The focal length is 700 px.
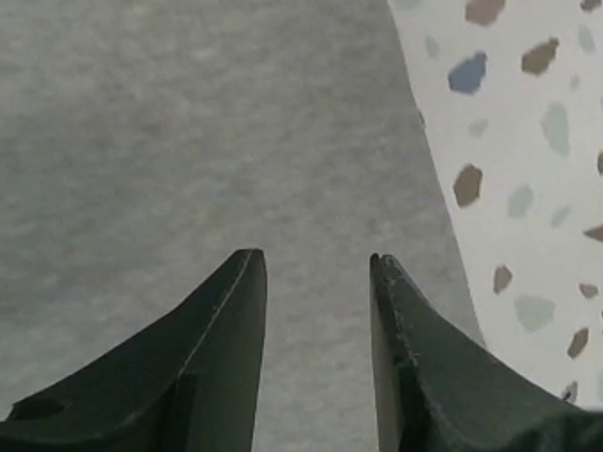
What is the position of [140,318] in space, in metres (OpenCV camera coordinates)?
(-0.052, 0.030, 0.238)

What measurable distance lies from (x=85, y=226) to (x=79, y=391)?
15.1 centimetres

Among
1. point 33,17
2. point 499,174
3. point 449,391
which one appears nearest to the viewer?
point 449,391

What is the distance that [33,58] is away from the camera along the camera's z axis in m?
0.209

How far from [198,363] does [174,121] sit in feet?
0.482

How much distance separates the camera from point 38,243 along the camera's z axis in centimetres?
22.3

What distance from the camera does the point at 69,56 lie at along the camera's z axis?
0.212m

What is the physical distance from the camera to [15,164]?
21.5 centimetres

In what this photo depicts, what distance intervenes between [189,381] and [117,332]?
0.524ft

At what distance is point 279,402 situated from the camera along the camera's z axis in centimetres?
26.0

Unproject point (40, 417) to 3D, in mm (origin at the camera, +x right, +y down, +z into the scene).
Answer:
(-25, 18, 72)

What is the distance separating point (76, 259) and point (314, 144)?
0.280ft

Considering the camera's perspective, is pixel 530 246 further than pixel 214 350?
Yes

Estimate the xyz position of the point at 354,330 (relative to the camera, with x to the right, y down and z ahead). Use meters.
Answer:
(0.020, 0.038, 0.262)

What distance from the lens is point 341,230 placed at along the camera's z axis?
9.90 inches

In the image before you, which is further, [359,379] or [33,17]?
[359,379]

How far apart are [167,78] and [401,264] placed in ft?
0.354

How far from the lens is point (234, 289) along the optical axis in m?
0.119

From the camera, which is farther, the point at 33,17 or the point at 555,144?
the point at 555,144

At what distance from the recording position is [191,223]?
9.25 inches

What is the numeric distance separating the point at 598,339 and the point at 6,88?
24.9 cm

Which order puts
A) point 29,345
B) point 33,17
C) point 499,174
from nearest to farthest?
point 33,17
point 29,345
point 499,174

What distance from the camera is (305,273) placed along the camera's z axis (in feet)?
0.824
